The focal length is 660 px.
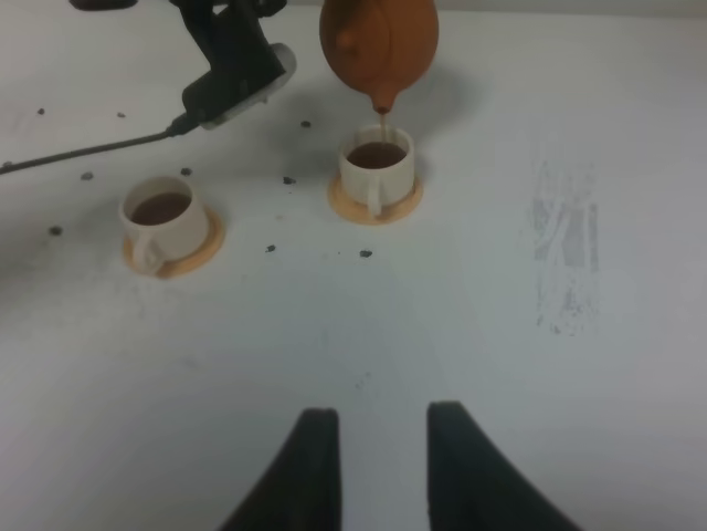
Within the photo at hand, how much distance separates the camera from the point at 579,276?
18.41 inches

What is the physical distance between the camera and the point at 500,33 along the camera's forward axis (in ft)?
2.169

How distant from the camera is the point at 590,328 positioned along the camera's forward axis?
1.445ft

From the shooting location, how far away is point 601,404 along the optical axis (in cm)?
40.5

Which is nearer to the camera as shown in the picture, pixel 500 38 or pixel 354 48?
pixel 354 48

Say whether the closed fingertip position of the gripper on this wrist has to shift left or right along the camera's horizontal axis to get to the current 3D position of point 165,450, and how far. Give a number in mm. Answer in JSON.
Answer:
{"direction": "left", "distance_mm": 110}

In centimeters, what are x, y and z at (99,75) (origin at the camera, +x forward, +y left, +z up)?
(62.0, 23.2, 17.9)

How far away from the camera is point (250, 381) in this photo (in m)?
0.411

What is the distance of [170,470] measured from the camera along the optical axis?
0.371 m

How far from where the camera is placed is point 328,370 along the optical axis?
1.369ft

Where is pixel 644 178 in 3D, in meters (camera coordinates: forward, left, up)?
(0.526, -0.230, 0.071)

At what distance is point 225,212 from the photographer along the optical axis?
20.08 inches

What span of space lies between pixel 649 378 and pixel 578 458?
0.251 ft

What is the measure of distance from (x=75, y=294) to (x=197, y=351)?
10.2cm

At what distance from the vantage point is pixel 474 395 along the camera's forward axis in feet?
1.337

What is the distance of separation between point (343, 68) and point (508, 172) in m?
0.162

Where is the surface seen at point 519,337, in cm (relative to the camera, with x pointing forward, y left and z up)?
(43.6, -11.0, -4.4)

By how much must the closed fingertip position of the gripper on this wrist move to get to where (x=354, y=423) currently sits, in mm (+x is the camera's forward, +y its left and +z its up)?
(275, 3, -60)

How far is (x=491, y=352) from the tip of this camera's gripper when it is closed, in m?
0.321

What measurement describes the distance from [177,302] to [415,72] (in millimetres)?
231

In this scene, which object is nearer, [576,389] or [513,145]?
[576,389]

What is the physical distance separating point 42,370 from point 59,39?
39.0 centimetres

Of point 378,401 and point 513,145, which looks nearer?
point 378,401

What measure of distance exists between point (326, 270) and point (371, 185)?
69 mm

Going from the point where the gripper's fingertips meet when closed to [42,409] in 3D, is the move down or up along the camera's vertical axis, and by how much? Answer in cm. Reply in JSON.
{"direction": "down", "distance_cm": 5.2}
